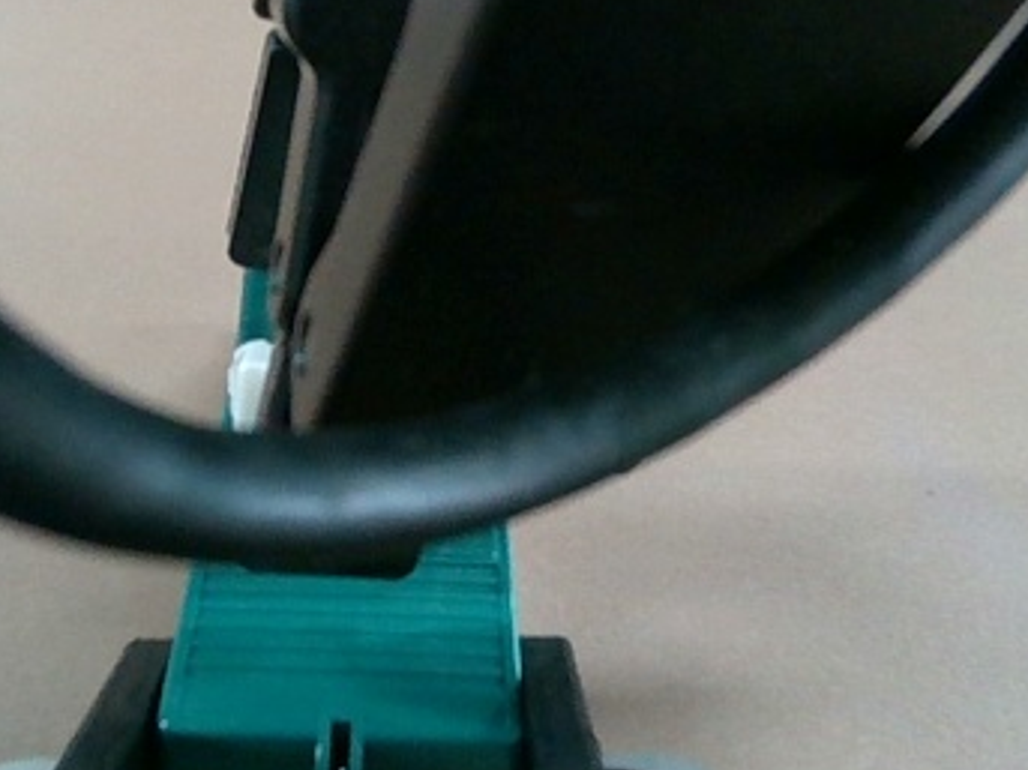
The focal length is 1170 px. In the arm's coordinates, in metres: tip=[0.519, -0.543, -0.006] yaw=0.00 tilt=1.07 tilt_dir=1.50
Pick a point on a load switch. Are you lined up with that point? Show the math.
Load switch: at (355, 657)
Going straight down, the gripper lands at: (350, 704)
Error right in the picture ≈ -0.001 m
Error up in the picture ≈ -0.013 m (measured in the arm's xy plane; from this camera angle, the point appears above the landing spot)
Picture right, in the arm's axes = (cos(yaw), sin(yaw)) = (cos(0.00), sin(0.00)) = (1.000, 0.000)
Picture up, in the arm's axes = (-sin(yaw), cos(yaw)) = (0.000, 1.000)
Move = error right × picture right + error up × picture up = -0.001 × (1.000, 0.000) + (-0.013) × (0.000, 1.000) = (-0.001, -0.013) m
Goal = tip + move = (0.519, -0.543) + (-0.001, -0.013) = (0.518, -0.556) m
Distance to move = √((-0.001)² + (-0.013)²) = 0.013 m
Lined up (within 0.02 m)? 0.013 < 0.02, so yes
